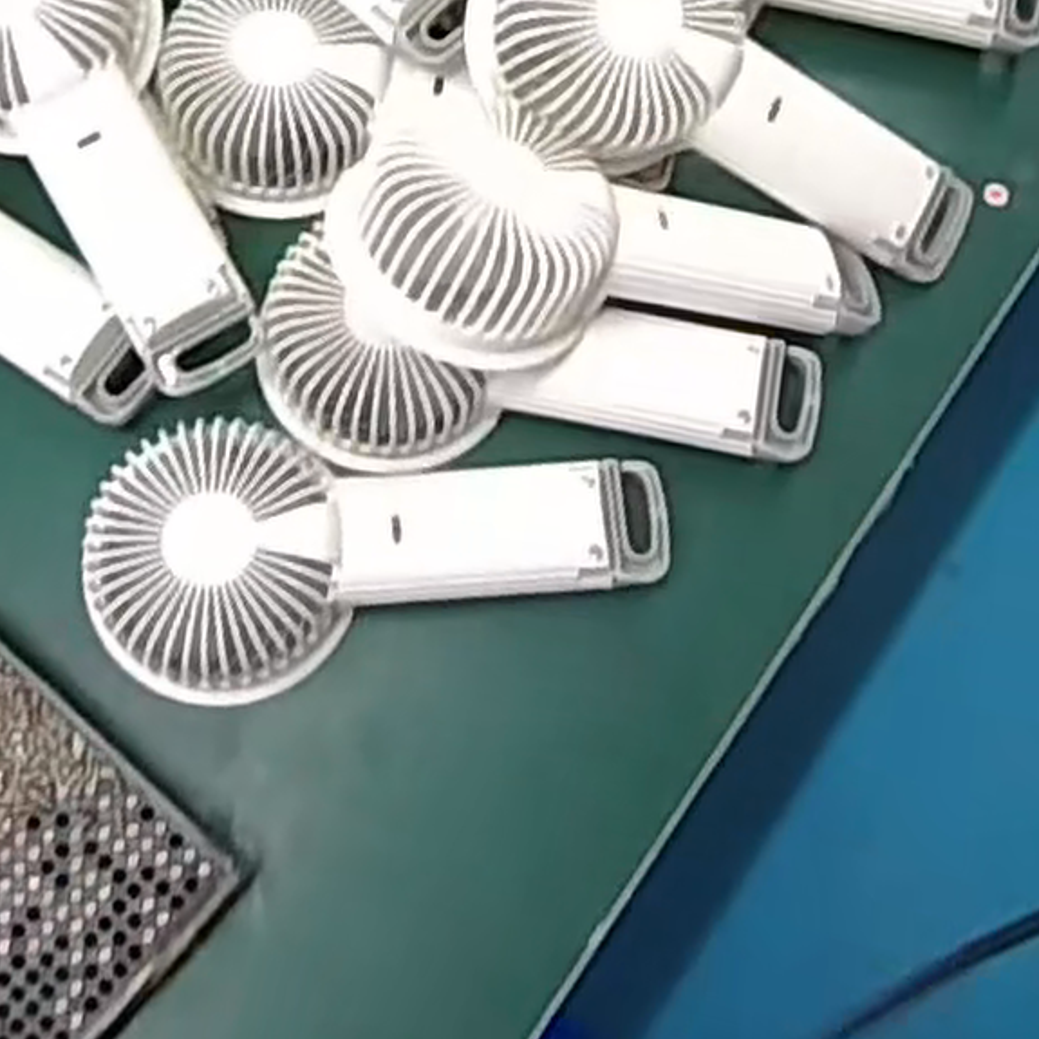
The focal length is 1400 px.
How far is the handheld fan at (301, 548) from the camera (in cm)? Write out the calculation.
Edge pixels: (93, 626), (650, 463)
Physical size ≈ 18.2 cm
Size in the image = √((650 − 93)² + (626 − 463)²) = 580 px
Depth = focal length × physical size ÷ size in the image = 1400 × 18.2 ÷ 580 = 43.9 cm
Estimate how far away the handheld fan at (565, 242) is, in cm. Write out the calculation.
Edge pixels: (371, 123), (870, 323)
Physical size ≈ 17.2 cm
Size in the image = √((870 − 371)² + (323 − 123)²) = 538 px
Depth = focal length × physical size ÷ size in the image = 1400 × 17.2 ÷ 538 = 44.8 cm
